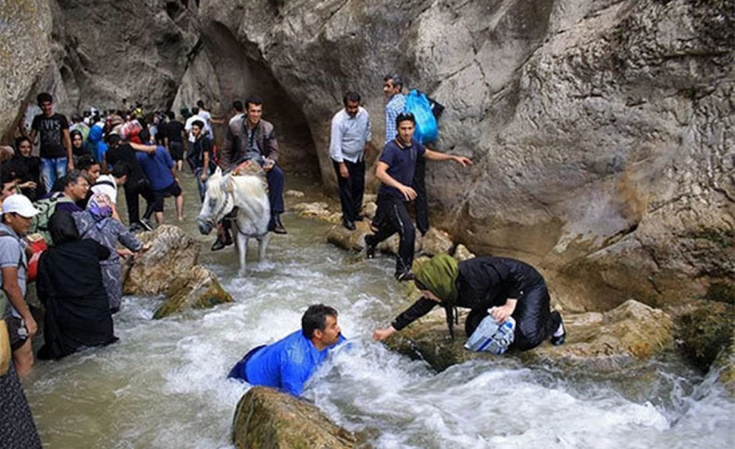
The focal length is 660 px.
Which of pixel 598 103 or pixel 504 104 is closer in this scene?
pixel 598 103

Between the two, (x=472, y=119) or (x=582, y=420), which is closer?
(x=582, y=420)

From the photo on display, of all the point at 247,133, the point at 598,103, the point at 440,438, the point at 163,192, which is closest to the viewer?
the point at 440,438

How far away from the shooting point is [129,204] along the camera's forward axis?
31.9 feet

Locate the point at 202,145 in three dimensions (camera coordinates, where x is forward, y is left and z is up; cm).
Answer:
(1162, 292, 139)

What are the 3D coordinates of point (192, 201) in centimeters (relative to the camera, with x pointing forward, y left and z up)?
(1348, 358, 48)

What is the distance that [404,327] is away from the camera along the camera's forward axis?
548cm

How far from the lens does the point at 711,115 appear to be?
6203mm

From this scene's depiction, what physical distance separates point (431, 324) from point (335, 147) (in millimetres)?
3810

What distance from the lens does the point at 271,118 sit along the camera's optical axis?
1550 centimetres

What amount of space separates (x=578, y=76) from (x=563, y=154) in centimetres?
86

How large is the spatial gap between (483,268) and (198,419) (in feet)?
7.88

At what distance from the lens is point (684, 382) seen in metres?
4.88

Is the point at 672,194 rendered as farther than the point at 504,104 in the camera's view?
No

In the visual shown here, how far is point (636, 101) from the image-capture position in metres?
6.71

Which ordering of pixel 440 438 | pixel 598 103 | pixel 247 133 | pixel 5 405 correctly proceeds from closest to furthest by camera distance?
pixel 5 405 → pixel 440 438 → pixel 598 103 → pixel 247 133

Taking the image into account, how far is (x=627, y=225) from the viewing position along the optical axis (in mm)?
6645

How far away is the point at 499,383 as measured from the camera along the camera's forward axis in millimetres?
4930

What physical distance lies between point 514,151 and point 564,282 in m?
1.68

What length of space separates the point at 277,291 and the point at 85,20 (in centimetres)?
2573

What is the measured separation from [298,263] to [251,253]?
28.1 inches

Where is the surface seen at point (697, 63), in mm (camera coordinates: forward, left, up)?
(6289, -3150, 1535)

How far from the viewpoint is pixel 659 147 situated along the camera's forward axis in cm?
652
